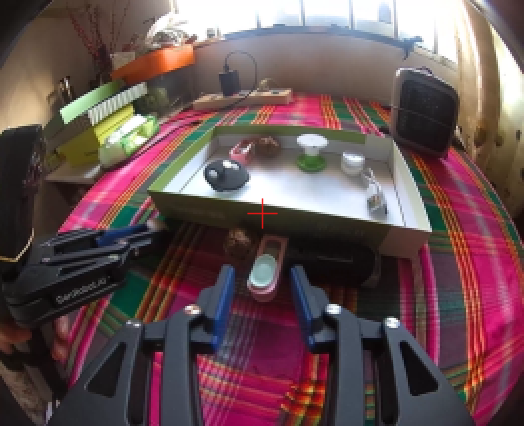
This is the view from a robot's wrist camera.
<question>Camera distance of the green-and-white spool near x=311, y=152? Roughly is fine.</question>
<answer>20 cm</answer>
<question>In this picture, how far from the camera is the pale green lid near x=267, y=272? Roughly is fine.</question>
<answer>12 cm</answer>
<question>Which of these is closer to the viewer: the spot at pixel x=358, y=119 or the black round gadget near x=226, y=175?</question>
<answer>The black round gadget near x=226, y=175</answer>
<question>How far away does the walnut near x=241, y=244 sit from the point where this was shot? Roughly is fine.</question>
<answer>13 cm</answer>
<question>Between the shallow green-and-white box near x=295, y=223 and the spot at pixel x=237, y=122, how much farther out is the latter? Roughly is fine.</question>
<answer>21 cm</answer>
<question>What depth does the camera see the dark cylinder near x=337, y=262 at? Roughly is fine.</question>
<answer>12 cm</answer>
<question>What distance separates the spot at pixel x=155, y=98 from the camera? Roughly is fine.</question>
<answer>47 cm</answer>
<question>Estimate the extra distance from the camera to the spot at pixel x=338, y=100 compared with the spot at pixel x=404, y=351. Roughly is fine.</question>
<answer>38 cm</answer>
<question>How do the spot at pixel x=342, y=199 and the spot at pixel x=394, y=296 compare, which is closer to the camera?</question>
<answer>The spot at pixel x=394, y=296</answer>
